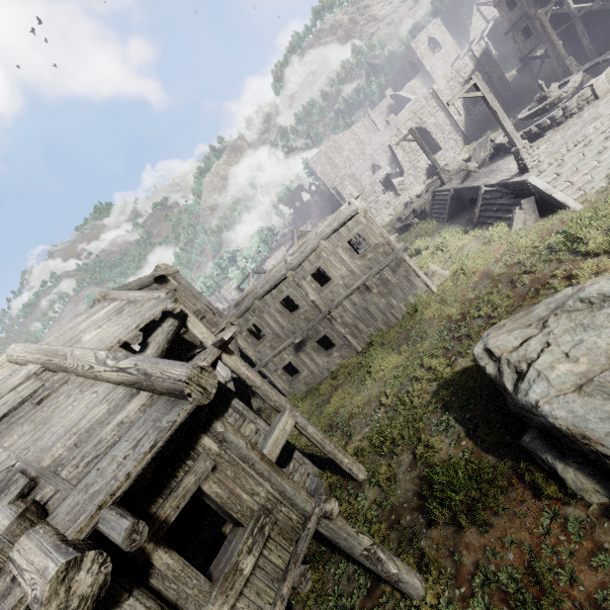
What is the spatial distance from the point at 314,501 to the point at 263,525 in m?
1.06

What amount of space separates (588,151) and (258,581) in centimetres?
1780

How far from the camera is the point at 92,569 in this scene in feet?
9.51

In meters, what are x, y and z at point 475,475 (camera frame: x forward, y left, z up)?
(6.93, -3.73, -3.73)

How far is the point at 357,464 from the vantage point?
9351 mm

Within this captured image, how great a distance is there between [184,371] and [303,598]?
730cm

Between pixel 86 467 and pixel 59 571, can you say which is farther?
pixel 86 467

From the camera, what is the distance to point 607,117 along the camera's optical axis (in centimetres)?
1269

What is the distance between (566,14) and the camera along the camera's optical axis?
27.9 m

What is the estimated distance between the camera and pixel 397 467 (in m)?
8.61

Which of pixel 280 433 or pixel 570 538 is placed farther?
pixel 280 433

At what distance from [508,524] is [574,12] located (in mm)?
38908

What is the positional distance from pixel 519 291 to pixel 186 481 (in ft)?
37.8

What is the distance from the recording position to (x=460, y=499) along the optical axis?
6.57 meters

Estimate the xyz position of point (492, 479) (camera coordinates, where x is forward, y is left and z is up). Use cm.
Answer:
(668, -398, -370)

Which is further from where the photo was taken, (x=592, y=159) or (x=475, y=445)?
(x=592, y=159)

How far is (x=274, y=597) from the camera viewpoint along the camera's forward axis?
4.47 meters

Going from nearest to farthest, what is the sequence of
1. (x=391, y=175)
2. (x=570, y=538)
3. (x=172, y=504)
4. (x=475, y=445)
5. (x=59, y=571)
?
(x=59, y=571) → (x=172, y=504) → (x=570, y=538) → (x=475, y=445) → (x=391, y=175)

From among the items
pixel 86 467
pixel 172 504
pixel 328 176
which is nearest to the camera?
pixel 86 467

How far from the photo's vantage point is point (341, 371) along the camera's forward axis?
15.4 meters

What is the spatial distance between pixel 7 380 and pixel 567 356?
424 inches

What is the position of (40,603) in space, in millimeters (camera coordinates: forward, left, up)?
(2595, 2171, -2447)

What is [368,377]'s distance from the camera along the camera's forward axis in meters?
13.1
